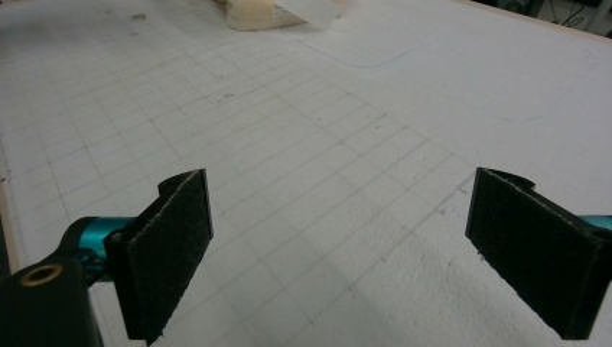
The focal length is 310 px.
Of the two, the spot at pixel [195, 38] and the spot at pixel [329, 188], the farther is the spot at pixel [195, 38].
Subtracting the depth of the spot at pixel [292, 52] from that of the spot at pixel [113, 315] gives -178 millimeters.
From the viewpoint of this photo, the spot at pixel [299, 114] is 243 millimeters away.
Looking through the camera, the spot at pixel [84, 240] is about 69 millimeters away.
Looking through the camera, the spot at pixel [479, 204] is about 92 millimeters away.
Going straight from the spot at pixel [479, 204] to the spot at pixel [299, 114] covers 170 millimeters.
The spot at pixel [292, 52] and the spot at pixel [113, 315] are 267 millimeters apart.
